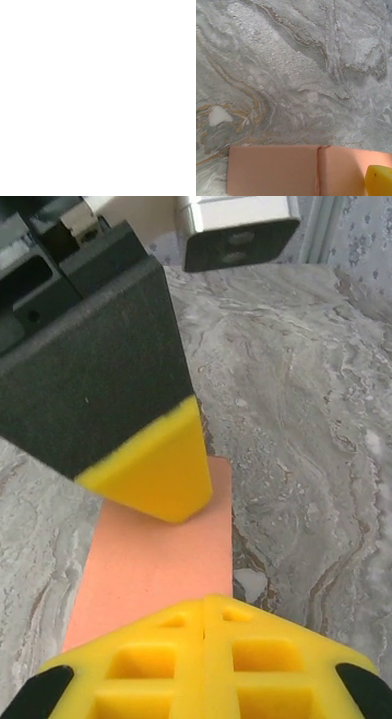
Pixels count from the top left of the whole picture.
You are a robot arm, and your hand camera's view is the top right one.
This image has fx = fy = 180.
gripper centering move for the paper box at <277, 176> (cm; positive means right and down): 0.0, 0.5
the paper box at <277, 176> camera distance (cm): 9.9
